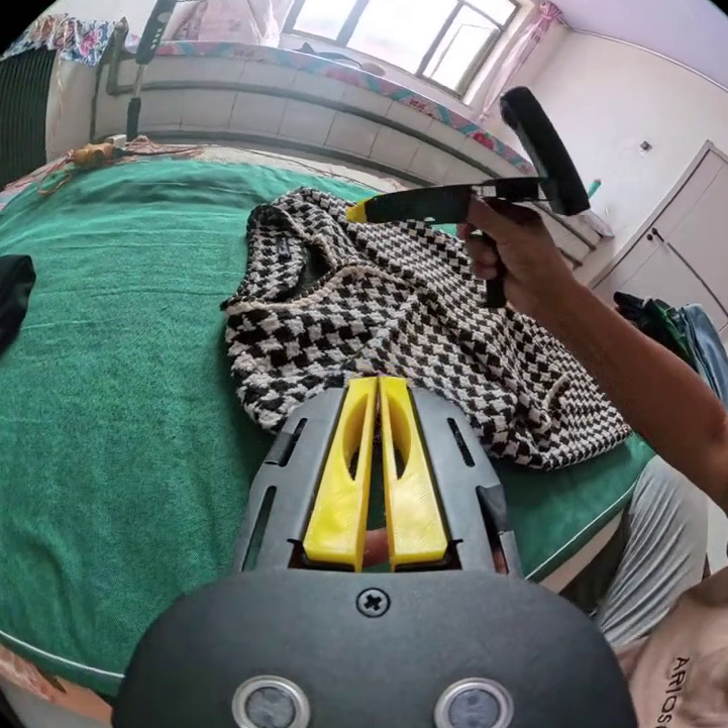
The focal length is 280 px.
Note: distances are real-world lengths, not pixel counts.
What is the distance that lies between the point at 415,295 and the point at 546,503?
11.12 inches

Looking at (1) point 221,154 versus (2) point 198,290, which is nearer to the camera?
(2) point 198,290

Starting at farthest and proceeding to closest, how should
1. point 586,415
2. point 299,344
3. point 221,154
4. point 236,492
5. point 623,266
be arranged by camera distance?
point 623,266 > point 221,154 > point 586,415 > point 299,344 > point 236,492

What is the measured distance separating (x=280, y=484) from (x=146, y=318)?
0.781ft

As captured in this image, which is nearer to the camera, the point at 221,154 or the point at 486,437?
the point at 486,437

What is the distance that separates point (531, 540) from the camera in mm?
209

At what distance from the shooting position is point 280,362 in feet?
0.714

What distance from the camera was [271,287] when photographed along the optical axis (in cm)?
27.1

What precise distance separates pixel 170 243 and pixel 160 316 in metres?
0.131

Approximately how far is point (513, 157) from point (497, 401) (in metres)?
1.757

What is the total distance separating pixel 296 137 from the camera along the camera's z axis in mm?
1045

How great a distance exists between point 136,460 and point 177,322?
0.129 metres

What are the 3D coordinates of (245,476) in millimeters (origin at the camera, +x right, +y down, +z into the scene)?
(-79, 72, 169)

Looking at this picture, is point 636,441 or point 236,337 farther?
point 636,441

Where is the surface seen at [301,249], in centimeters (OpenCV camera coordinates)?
(-7.7, -13.9, 32.9)

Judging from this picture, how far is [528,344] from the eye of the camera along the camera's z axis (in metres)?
0.371

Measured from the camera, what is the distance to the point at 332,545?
61mm

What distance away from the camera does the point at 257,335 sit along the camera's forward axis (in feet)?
0.710

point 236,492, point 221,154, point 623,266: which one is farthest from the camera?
point 623,266

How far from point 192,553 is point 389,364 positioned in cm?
20.2

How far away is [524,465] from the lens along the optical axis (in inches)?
10.41

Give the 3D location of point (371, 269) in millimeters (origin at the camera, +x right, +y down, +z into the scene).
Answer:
(7, -113, 328)

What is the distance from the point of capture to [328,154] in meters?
1.145
